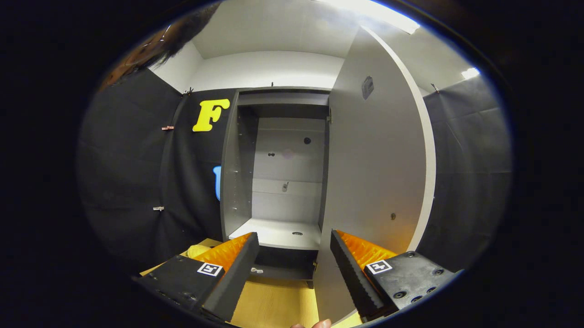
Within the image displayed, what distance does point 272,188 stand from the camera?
773 millimetres

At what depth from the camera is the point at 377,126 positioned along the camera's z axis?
0.485 ft

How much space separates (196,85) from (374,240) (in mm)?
1426

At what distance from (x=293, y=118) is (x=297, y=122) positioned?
0.119ft

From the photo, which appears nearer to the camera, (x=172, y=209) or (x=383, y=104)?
(x=383, y=104)

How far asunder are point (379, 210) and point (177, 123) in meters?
1.20

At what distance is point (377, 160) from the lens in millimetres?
148

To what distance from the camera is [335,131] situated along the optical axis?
36.5 cm

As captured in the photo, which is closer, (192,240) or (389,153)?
(389,153)

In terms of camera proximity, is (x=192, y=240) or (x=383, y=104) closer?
(x=383, y=104)

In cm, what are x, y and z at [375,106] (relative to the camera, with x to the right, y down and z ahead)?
(10.3, -8.2, 14.9)

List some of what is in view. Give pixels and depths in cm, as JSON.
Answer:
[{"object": "cabinet", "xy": [285, 182], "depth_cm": 77.6}]

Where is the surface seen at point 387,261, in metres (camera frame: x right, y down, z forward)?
(0.060, 0.069, 0.057)

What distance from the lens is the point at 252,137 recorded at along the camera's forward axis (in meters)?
0.71

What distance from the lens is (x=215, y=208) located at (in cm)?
82.2

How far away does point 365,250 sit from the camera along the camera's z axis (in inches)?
3.39

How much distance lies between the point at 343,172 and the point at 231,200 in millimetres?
401

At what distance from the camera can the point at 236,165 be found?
530 mm
